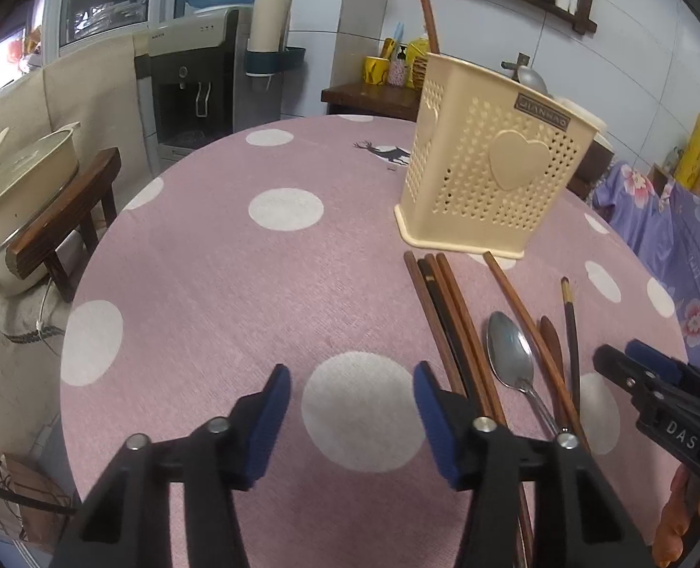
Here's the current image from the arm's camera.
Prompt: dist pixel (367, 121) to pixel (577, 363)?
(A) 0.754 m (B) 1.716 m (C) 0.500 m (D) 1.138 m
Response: (C) 0.500 m

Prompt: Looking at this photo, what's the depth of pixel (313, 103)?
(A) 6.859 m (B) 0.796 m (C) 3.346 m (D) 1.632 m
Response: (B) 0.796 m

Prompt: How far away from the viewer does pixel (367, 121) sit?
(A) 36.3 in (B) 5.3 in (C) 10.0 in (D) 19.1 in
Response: (D) 19.1 in

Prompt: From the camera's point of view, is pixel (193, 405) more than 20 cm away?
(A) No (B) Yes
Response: (A) No

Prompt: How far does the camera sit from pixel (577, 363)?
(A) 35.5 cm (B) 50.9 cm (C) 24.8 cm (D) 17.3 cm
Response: (D) 17.3 cm

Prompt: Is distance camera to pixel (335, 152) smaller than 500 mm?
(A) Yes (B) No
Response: (A) Yes

